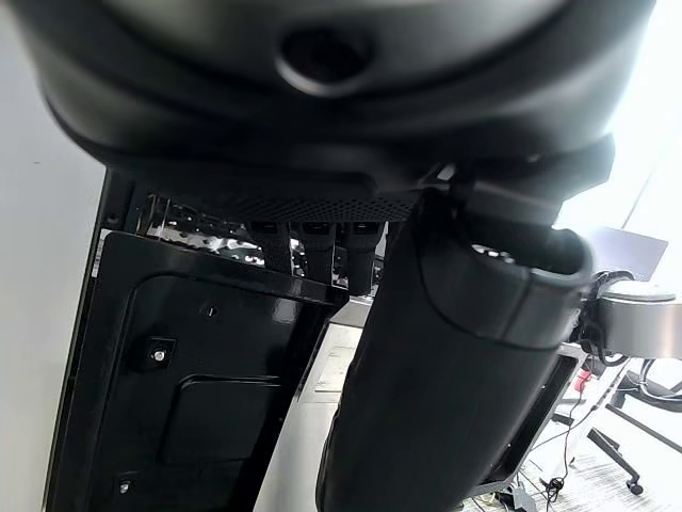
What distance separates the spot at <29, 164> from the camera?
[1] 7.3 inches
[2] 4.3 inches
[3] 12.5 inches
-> 3
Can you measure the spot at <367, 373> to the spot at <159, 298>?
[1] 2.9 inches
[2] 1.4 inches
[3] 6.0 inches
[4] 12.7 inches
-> 3
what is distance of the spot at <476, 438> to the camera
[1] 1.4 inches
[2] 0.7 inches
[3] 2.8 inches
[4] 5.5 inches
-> 3
